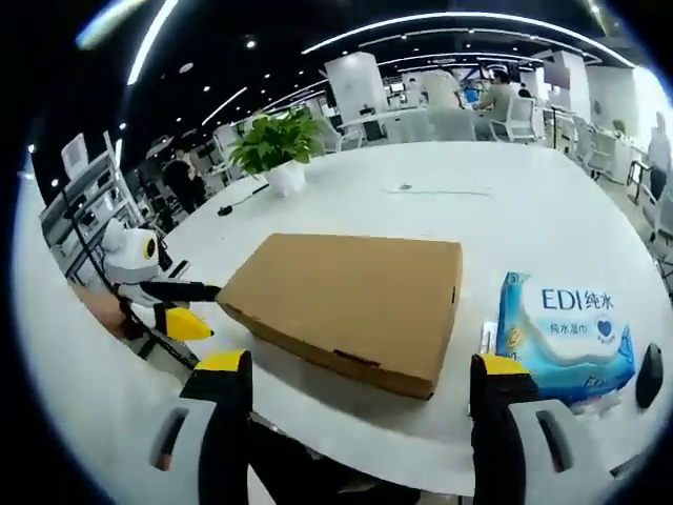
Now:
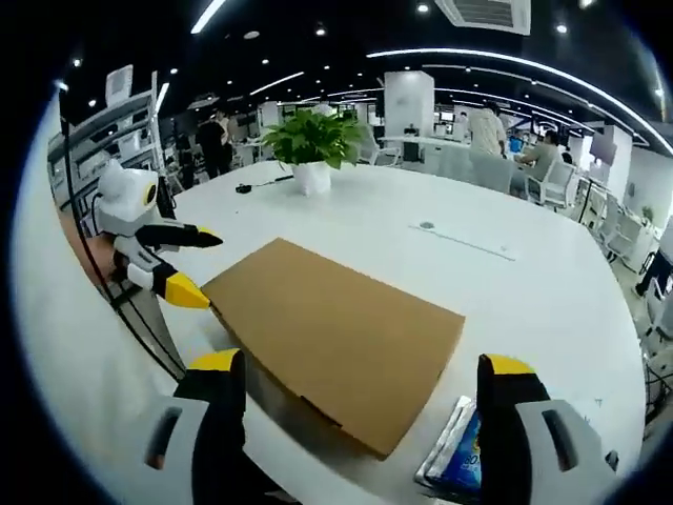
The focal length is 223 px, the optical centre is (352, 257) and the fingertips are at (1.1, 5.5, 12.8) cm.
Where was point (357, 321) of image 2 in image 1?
[364, 274]
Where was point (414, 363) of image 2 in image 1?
[426, 292]
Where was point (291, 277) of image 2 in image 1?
[294, 259]
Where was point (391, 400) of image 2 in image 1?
[417, 329]
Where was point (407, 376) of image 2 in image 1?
[423, 304]
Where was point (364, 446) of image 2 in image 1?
[406, 383]
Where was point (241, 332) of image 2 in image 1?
[264, 319]
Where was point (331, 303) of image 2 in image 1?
[337, 267]
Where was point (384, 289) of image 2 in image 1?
[383, 242]
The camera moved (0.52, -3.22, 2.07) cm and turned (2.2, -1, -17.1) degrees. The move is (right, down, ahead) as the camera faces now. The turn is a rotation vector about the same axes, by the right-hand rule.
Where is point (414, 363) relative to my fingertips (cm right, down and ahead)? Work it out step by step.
In image 1: (426, 292)
Lens distortion: too large to triangulate
Estimated depth: about 16.8 cm
Right of the camera: about 5.3 cm
Down from the camera: about 9.0 cm
From the fingertips = (right, down, depth) - fingertips = (5.3, 9.0, 16.8) - (1.1, 5.5, 12.8) = (4.2, 3.5, 4.0) cm
Between the fingers? no
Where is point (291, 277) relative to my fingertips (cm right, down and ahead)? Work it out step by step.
In image 1: (294, 259)
Lens distortion: small
With the camera's turn undone = (294, 259) rotated by (-2.2, 1, 17.1) degrees = (299, 251)
Parallax in y = 251 - 277 = -26 px
Pixels from centre = 251 - 257 = -6 px
Depth = (focal length * move down - pixels from centre * move ahead) / parallax = (223 * (-3.22) - (-6) * 2.07) / (-26) = (-718.06 - (-12.42)) / (-26) = -705.64 / (-26) = 27.1 cm
Right of the camera: about -7.6 cm
Down from the camera: about 2.5 cm
From the fingertips = (right, down, depth) - fingertips = (-7.6, 2.5, 27.1) - (1.1, 5.5, 12.8) = (-8.7, -3.0, 14.3) cm
Between the fingers? no
